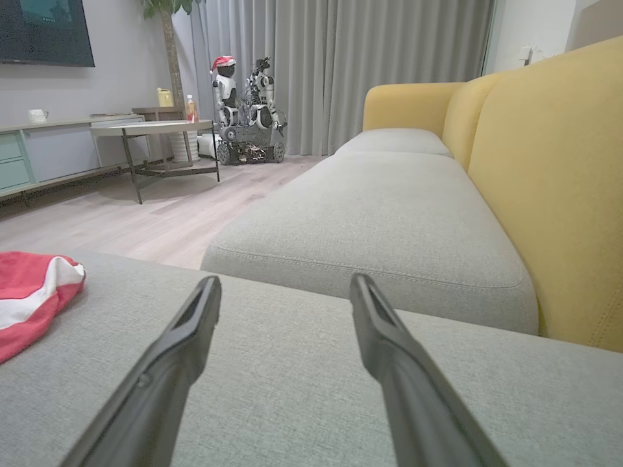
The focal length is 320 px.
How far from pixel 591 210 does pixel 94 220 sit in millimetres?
2005

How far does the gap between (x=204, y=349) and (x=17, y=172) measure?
7.889 feet

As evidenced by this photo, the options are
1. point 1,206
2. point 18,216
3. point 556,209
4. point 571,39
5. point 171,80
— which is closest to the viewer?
point 556,209

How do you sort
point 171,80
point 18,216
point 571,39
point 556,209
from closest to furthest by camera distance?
point 556,209 < point 571,39 < point 18,216 < point 171,80

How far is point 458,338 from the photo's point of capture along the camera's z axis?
0.968 ft

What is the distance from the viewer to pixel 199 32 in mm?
3612

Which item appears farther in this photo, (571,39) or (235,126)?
(235,126)

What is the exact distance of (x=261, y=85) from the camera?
10.675ft

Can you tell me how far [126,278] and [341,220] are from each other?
1.224 ft

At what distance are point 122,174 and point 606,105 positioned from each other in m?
3.210

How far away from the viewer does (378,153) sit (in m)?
1.357

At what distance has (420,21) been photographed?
10.154 feet

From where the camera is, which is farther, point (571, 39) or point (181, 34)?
point (181, 34)

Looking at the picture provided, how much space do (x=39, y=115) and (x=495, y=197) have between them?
255.6 cm

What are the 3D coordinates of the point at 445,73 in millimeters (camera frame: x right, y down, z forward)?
(1228, -1471, 3176)

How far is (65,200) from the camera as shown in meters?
2.080

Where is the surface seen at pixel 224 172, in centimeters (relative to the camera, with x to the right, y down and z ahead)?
(-77.8, -53.9, 284.4)

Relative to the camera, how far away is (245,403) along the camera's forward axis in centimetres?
20.4

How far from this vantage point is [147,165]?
8.967 ft

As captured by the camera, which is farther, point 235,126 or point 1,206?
point 235,126

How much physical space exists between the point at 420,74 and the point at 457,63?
311mm

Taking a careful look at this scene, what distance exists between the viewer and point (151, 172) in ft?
7.744

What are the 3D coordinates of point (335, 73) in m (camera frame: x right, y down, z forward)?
(0.239, -1.624, 3.426)
